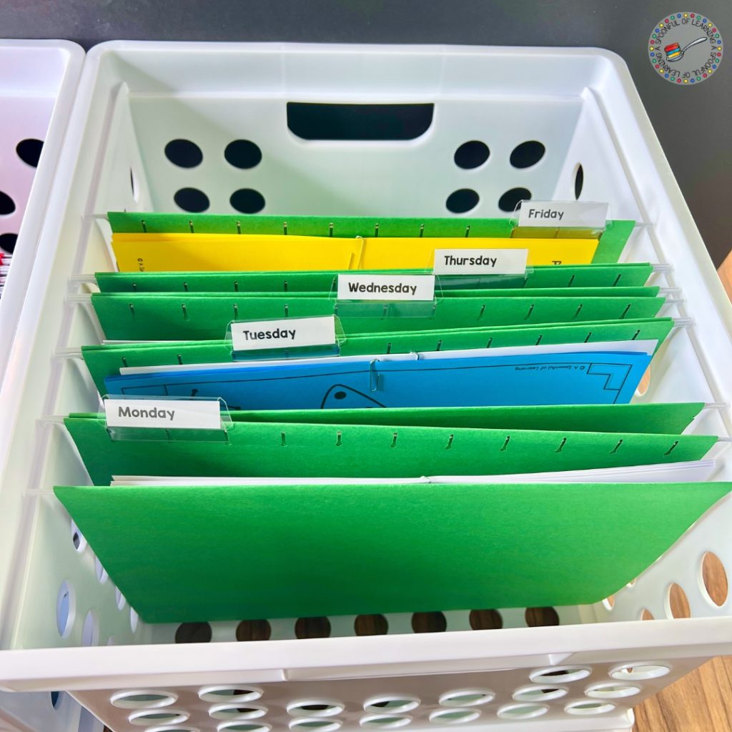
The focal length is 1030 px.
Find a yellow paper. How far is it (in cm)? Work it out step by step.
Position in the image: (317, 251)
Endpoints: (116, 251), (595, 248)
Span in the image = sqrt((595 - 116)^2 + (251 - 248)^2) = 479 px
Actual span ≈ 26.2 cm
Depth = focal length * actual span / span in the image = 1030 * 26.2 / 479 = 56.3 cm
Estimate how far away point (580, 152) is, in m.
0.665
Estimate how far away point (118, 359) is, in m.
0.499
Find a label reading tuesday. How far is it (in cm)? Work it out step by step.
Position in the image: (283, 333)
Endpoints: (231, 337), (334, 329)
Span in the image = sqrt((334 - 231)^2 + (337 - 329)^2) = 103 px
Actual span ≈ 5.0 cm
Depth = focal length * actual span / span in the image = 1030 * 5.0 / 103 = 50.0 cm
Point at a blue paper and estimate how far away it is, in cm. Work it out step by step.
Position in the image: (404, 380)
Endpoints: (109, 388), (643, 373)
Span in the image = sqrt((643 - 109)^2 + (388 - 373)^2) = 534 px
Actual span ≈ 27.4 cm
Depth = focal length * actual span / span in the image = 1030 * 27.4 / 534 = 52.9 cm
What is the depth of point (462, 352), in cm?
51.8
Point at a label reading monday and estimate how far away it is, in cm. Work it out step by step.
Position in the image: (162, 414)
Endpoints: (104, 410), (219, 415)
Span in the image = sqrt((219 - 104)^2 + (415 - 410)^2) = 115 px
Actual span ≈ 5.3 cm
Depth = focal length * actual span / span in the image = 1030 * 5.3 / 115 = 47.5 cm
